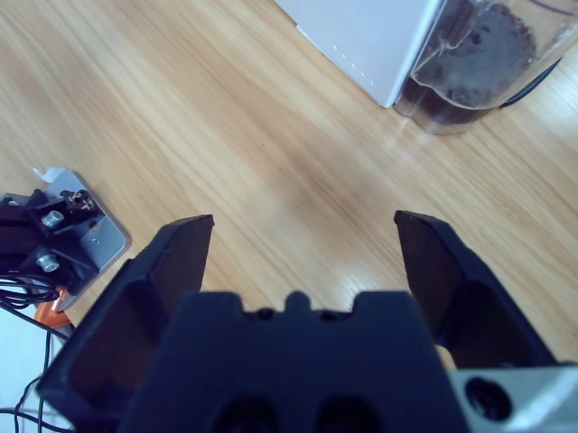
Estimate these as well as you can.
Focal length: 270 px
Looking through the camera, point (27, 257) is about 23.2 centimetres away.
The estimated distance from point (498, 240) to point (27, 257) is 41.9 centimetres.
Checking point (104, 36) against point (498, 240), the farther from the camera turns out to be point (104, 36).
